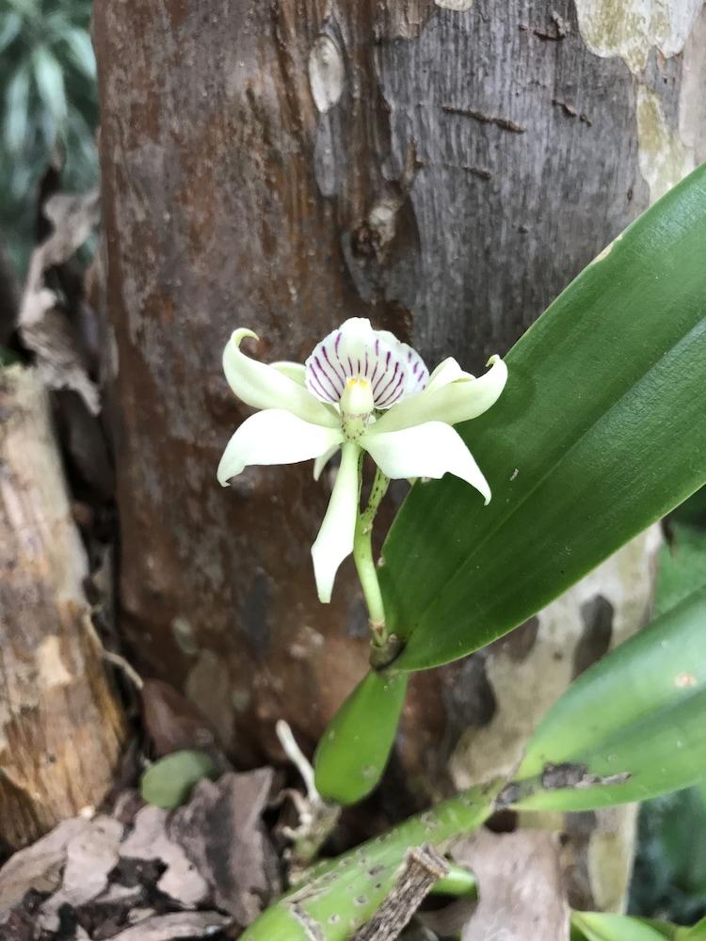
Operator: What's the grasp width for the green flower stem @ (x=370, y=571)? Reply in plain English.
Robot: Side to side, the width of the green flower stem @ (x=370, y=571) is about 0.003 m.
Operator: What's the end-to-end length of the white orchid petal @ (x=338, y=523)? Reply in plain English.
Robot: Measured end to end, the white orchid petal @ (x=338, y=523) is approximately 0.028 m.
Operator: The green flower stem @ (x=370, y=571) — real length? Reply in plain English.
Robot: The length of the green flower stem @ (x=370, y=571) is about 0.039 m.
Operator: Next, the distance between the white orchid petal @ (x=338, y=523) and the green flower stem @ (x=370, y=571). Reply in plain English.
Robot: Between the white orchid petal @ (x=338, y=523) and the green flower stem @ (x=370, y=571), the distance is 0.017 m.
